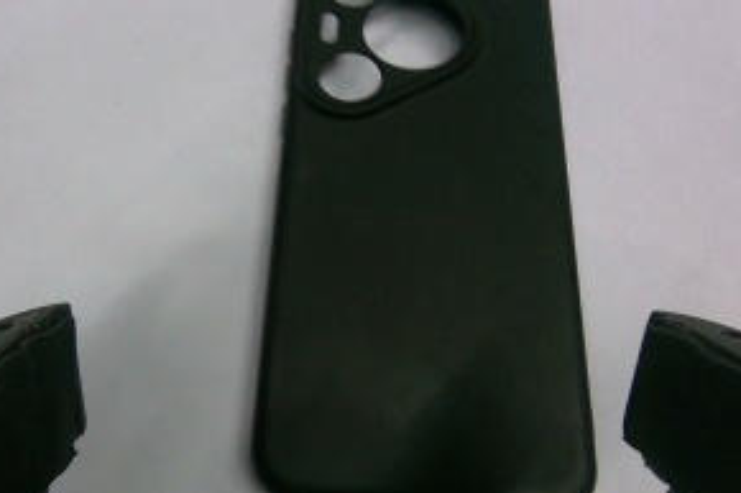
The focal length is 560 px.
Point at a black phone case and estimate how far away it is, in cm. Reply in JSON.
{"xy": [422, 409], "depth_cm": 12.8}
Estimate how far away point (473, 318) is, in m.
0.14
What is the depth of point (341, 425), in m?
0.13
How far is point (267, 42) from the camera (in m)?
0.18
